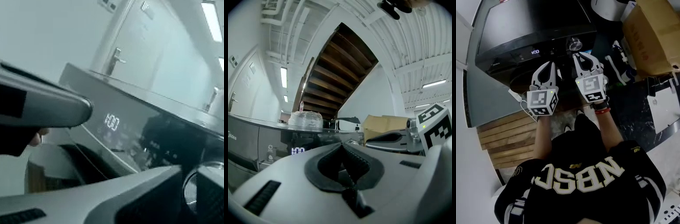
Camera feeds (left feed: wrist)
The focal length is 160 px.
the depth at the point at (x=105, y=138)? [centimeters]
I'd estimate 26.7 cm.
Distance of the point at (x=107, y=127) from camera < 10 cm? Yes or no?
no
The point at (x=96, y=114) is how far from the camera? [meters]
The point at (x=96, y=114) sits about 0.297 m away.
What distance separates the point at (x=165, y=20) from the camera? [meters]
It's 1.969 m away.
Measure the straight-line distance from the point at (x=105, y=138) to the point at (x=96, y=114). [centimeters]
Straight line: 5.1 cm.
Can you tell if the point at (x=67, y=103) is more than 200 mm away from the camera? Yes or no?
no
